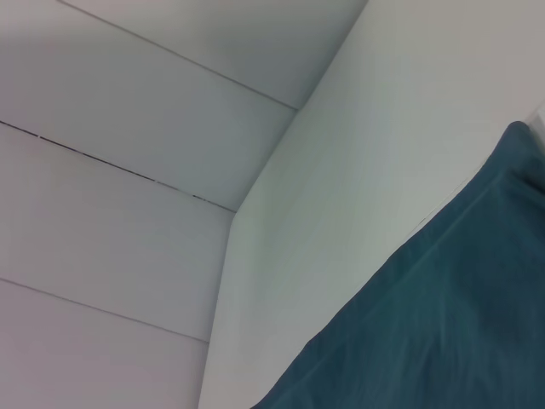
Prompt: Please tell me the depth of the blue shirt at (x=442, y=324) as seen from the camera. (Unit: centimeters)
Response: 40.8 centimeters

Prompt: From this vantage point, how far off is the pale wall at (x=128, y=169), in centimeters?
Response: 126.3 centimeters

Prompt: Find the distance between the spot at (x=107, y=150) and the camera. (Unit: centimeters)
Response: 122.3 centimeters

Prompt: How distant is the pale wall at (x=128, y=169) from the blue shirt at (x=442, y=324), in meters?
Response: 1.004 meters

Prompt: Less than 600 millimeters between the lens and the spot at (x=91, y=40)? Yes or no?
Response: no

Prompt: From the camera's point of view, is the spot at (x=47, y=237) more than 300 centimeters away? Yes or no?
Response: no

